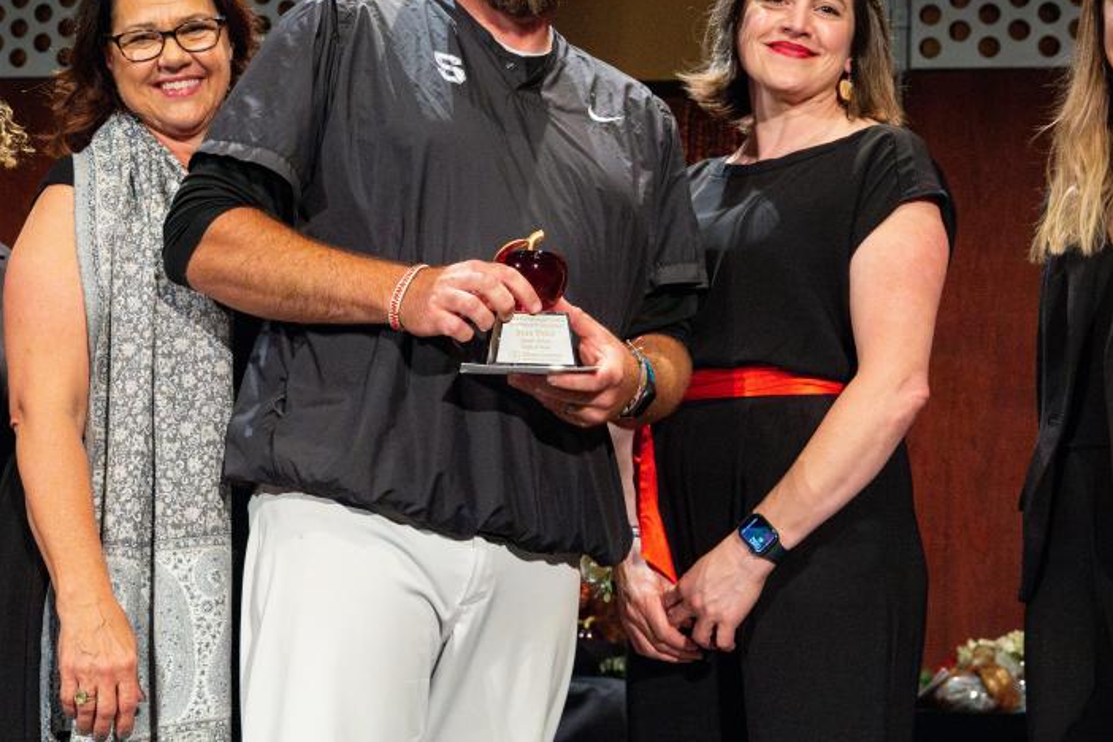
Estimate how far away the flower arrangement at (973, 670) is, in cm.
361.9
